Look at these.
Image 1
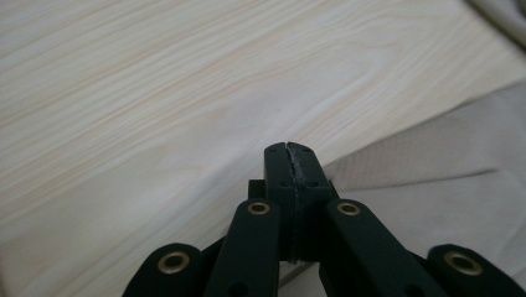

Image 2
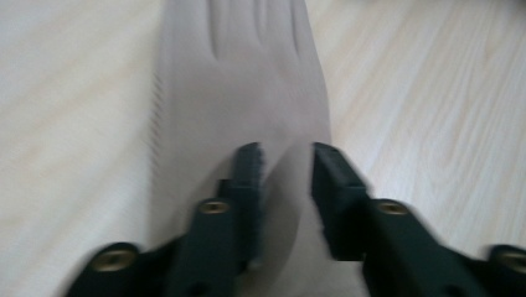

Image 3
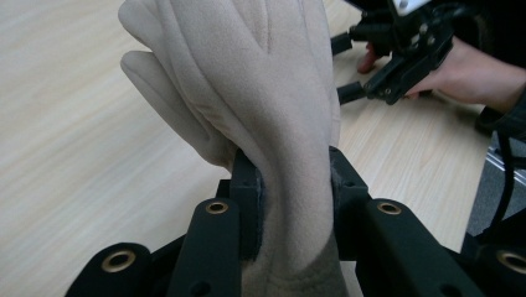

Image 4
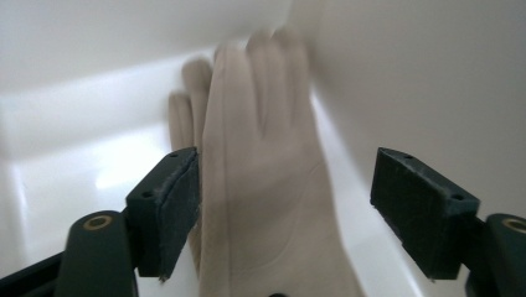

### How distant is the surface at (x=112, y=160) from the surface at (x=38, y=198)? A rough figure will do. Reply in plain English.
From the surface at (x=38, y=198) to the surface at (x=112, y=160) it is 2 inches.

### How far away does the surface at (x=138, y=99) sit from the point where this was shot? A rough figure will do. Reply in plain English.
The surface at (x=138, y=99) has a depth from the camera of 8 inches.

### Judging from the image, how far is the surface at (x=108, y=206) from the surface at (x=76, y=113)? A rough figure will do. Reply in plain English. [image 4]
A string stretched from the surface at (x=108, y=206) to the surface at (x=76, y=113) would measure 3 inches.

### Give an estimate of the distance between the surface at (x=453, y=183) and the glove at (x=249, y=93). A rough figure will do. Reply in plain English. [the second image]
The vector from the surface at (x=453, y=183) to the glove at (x=249, y=93) has a length of 5 inches.

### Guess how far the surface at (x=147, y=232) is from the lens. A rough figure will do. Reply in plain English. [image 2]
The image puts the surface at (x=147, y=232) at a depth of 5 inches.

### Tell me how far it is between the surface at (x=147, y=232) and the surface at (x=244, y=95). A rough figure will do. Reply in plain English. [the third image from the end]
The 3D distance between the surface at (x=147, y=232) and the surface at (x=244, y=95) comes to 4 inches.

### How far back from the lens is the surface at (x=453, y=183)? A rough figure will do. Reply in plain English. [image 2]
Relative to the camera, the surface at (x=453, y=183) sits at a depth of 6 inches.

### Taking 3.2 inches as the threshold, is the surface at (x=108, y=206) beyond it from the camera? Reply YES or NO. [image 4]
YES.

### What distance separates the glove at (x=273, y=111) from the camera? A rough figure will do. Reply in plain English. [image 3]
The estimated depth of the glove at (x=273, y=111) from the camera is 3 inches.

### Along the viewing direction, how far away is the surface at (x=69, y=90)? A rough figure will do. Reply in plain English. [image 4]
Judging by eye, the surface at (x=69, y=90) is 7 inches from the camera.

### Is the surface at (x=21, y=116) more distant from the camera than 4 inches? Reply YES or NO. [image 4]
YES.

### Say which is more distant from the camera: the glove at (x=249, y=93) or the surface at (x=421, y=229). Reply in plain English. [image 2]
Of the two, the glove at (x=249, y=93) and the surface at (x=421, y=229), the farther is the glove at (x=249, y=93).

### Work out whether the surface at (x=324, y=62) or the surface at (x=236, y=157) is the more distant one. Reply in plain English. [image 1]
Comparing the surface at (x=236, y=157) and the surface at (x=324, y=62), the more distant object is the surface at (x=324, y=62).

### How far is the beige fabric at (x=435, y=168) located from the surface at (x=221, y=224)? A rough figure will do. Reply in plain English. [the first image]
In the real scene, the beige fabric at (x=435, y=168) and the surface at (x=221, y=224) are separated by 5 inches, point to point.

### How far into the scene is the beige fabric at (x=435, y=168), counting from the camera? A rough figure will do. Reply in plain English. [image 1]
The camera's distance to the beige fabric at (x=435, y=168) comes out to 6 inches.

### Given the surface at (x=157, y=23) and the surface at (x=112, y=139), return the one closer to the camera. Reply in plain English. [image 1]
Looking at the surface at (x=157, y=23) and the surface at (x=112, y=139), what sits nearer the lens is the surface at (x=112, y=139).

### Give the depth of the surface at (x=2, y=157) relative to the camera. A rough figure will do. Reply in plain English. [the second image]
The camera is separated from the surface at (x=2, y=157) by 5 inches.

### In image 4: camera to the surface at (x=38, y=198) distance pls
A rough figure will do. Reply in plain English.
In camera coordinates, the surface at (x=38, y=198) has a depth of 6 inches.

